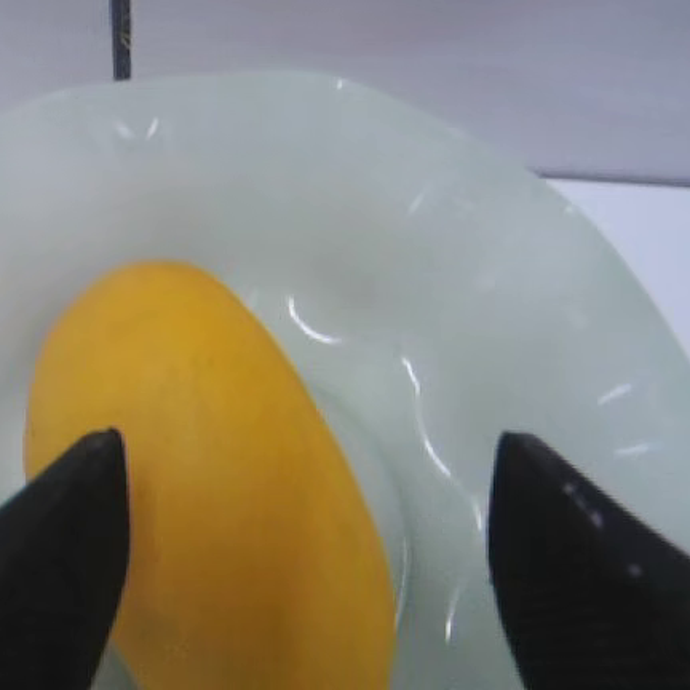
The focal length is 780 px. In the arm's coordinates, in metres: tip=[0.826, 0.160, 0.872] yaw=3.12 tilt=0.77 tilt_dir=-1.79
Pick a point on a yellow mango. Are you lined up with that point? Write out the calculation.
Yellow mango: pixel (261, 590)
Going straight down, the gripper lands at: (265, 510)
Error right in the image ≈ -0.001 m
Error up in the image ≈ -0.015 m
Image right, in the arm's axes = (cos(yaw), sin(yaw)) = (cos(3.12), sin(3.12)) = (-1.000, 0.022)
Image up, in the arm's axes = (-sin(yaw), cos(yaw)) = (-0.022, -1.000)
Move = error right · image right + error up · image up = -0.001 · (-1.000, 0.022) + (-0.015) · (-0.022, -1.000) = (0.001, 0.015) m
Target = tip + move = (0.826, 0.160) + (0.001, 0.015) = (0.827, 0.175) m
Distance to move = √(0.001² + 0.015²) = 0.015 m
Lined up (within 0.02 m)? 0.015 < 0.02, so yes
